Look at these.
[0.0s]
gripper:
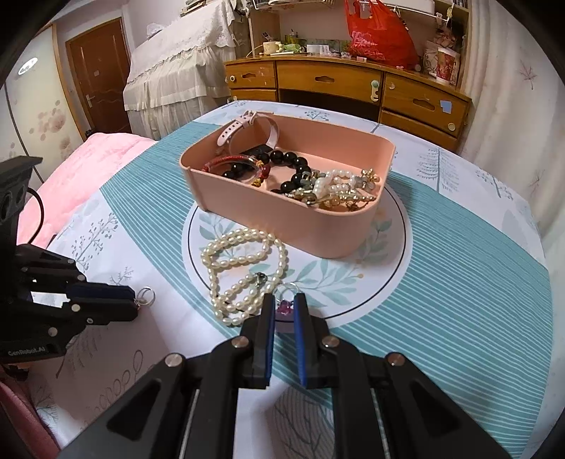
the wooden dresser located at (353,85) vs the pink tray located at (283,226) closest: the pink tray
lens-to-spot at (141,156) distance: 30.5 cm
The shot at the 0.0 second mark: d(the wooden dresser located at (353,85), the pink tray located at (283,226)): 84.9 cm
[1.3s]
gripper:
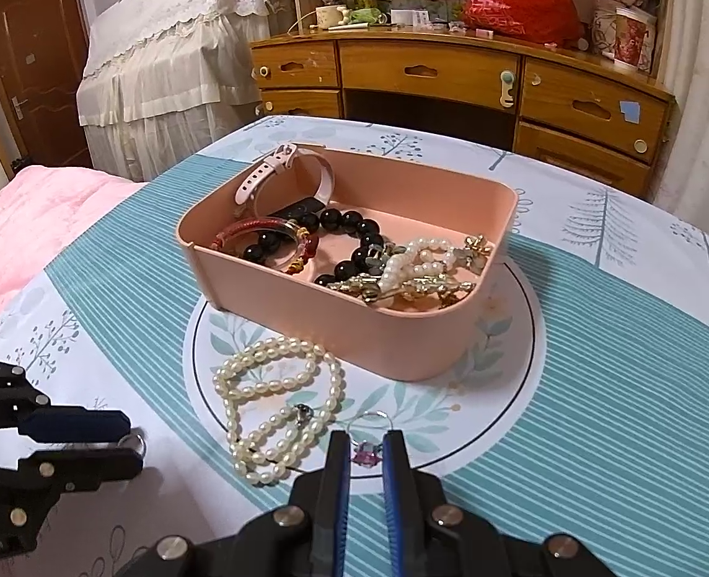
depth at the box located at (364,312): 15.1 cm
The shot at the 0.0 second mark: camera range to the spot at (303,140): 22.8 cm
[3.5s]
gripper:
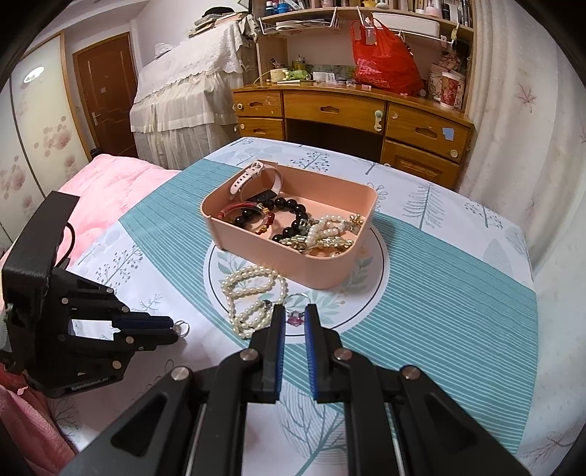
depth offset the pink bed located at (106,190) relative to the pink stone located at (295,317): 51.1 cm
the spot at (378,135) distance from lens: 81.6 cm
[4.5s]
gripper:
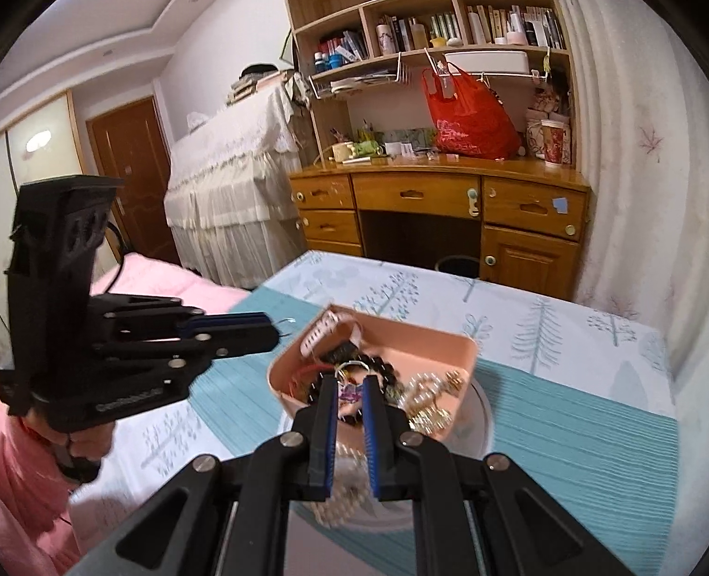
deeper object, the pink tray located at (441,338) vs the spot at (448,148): the spot at (448,148)
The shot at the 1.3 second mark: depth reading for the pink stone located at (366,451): 15.0 cm
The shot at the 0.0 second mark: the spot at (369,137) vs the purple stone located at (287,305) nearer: the purple stone located at (287,305)
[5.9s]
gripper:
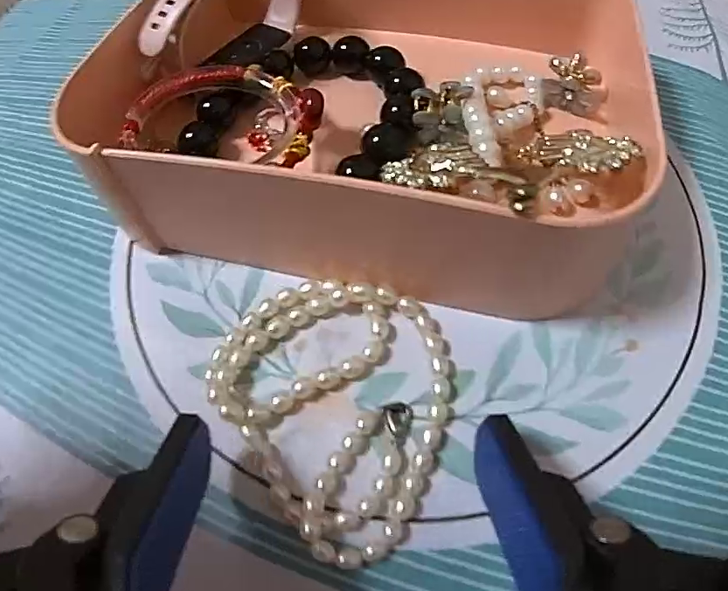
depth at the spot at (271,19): 21.0 cm
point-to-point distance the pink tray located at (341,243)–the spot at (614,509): 9.9 cm
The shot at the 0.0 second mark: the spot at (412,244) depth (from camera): 15.7 cm
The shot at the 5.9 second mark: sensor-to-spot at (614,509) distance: 11.9 cm
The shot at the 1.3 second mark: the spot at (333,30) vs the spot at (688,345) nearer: the spot at (688,345)
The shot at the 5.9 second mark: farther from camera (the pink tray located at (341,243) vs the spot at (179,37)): the spot at (179,37)
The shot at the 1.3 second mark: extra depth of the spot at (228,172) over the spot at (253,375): 19.0 cm
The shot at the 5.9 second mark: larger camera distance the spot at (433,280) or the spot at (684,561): the spot at (433,280)
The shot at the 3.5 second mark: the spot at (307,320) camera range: 10.7 cm
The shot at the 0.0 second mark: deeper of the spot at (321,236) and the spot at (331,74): the spot at (331,74)
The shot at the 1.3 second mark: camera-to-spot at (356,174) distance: 26.6 cm
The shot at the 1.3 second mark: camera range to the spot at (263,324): 20.7 cm
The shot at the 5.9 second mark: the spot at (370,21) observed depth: 20.9 cm
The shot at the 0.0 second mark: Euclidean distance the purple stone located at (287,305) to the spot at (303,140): 18.6 cm
